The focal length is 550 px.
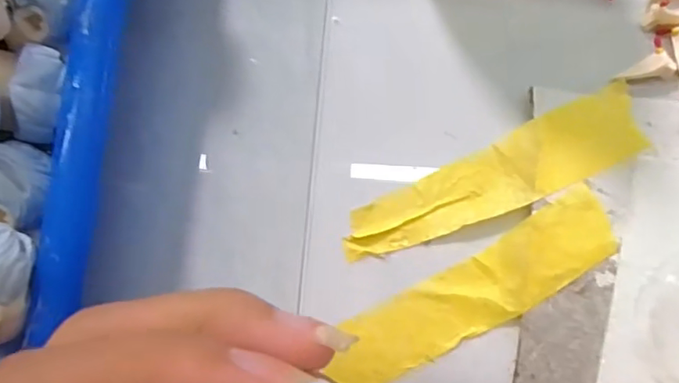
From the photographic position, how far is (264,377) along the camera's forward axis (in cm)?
8.4

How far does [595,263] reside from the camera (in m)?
0.139

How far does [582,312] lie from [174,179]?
11.5cm

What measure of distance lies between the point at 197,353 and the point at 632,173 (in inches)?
4.60

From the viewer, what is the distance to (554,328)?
13.8 cm

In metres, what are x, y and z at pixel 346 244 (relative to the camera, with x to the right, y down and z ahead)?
(0.002, 0.015, 0.152)

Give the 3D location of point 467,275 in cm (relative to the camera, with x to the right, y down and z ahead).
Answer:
(3.5, 2.3, 14.7)

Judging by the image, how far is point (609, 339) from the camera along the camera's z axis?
0.133 metres

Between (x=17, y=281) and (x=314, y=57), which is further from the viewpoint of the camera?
(x=314, y=57)

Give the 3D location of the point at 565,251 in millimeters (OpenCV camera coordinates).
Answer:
(59, 16, 140)

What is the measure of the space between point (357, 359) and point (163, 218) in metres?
0.065

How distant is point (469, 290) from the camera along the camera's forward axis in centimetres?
14.5

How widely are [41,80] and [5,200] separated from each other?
0.099ft

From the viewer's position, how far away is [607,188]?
141mm

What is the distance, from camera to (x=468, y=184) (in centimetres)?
15.2

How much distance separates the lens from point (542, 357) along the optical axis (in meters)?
0.137

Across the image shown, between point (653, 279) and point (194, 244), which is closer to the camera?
point (653, 279)

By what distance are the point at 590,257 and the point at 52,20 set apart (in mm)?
150

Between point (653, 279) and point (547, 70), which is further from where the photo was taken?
point (547, 70)

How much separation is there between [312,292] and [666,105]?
0.108 metres

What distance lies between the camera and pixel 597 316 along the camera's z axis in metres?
0.136
